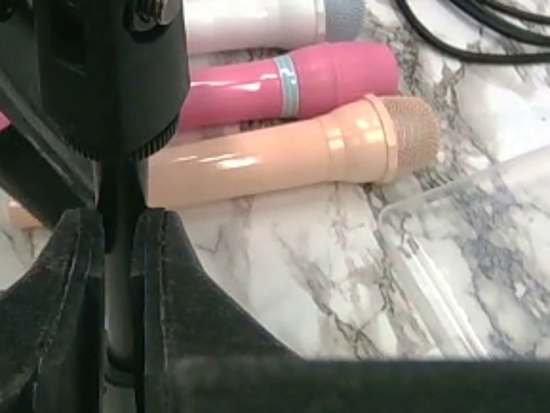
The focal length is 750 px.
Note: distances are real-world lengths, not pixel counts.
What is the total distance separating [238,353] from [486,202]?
381mm

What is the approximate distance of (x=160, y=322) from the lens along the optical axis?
0.089 m

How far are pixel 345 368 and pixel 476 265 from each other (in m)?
0.396

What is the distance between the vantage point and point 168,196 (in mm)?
391

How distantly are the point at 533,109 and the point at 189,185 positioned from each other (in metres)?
0.231

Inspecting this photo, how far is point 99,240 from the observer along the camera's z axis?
0.120m

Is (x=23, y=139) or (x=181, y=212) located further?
(x=181, y=212)

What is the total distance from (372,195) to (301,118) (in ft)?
0.197

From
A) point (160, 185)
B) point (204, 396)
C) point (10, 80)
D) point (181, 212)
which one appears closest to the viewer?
point (204, 396)

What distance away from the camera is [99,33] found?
0.098 metres

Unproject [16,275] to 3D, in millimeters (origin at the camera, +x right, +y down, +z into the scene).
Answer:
(-134, 36, 379)

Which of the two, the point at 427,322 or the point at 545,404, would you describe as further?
the point at 427,322

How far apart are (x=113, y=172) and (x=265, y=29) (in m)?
0.358

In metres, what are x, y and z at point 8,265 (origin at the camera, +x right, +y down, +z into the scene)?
(-0.139, 0.031, 0.380)

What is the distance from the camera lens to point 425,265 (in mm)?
414

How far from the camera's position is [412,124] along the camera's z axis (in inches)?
16.10

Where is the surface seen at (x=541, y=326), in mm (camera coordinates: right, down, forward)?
(130, 58, 404)

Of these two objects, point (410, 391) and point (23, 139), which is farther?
point (23, 139)

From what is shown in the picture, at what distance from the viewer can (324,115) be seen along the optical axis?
0.419 m

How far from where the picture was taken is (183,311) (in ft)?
0.305

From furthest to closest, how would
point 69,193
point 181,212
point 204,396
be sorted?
point 181,212 → point 69,193 → point 204,396

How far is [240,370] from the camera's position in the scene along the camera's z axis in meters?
0.035

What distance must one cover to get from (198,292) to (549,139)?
16.37 inches
